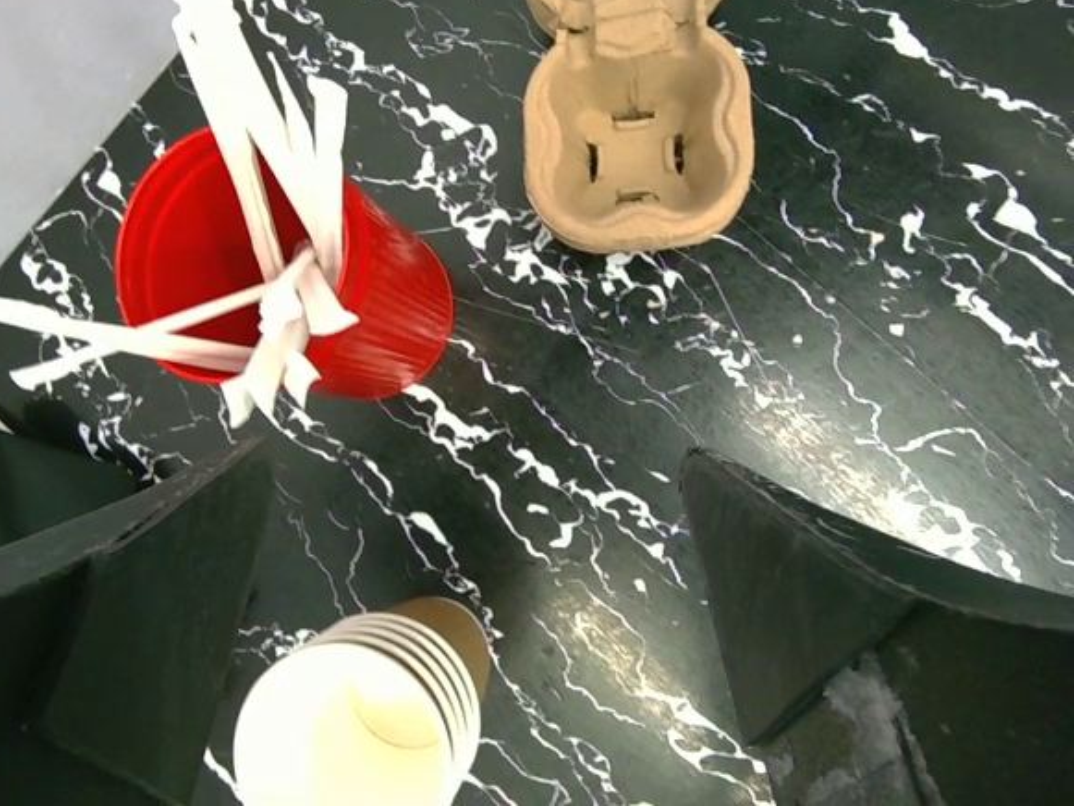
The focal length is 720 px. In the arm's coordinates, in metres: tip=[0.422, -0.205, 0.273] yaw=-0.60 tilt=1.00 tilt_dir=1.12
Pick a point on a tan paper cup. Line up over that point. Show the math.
Tan paper cup: pixel (337, 723)
Going straight down, the gripper lands at: (579, 458)
Gap right in the picture ≈ -0.083 m
Gap up in the picture ≈ -0.104 m
Picture right, in the arm's axes = (cos(yaw), sin(yaw)) = (cos(-0.60), sin(-0.60)) = (0.825, -0.565)
Picture up, in the arm's axes = (-sin(yaw), cos(yaw)) = (0.565, 0.825)
Move = gap right × picture right + gap up × picture up = -0.083 × (0.825, -0.565) + (-0.104) × (0.565, 0.825) = (-0.127, -0.039) m
Target = tip + move = (0.422, -0.205) + (-0.127, -0.039) = (0.295, -0.244) m
Distance to move = √((-0.127)² + (-0.039)²) = 0.133 m
Already lined up (within 0.02 m)? 0.133 ≥ 0.02, so no
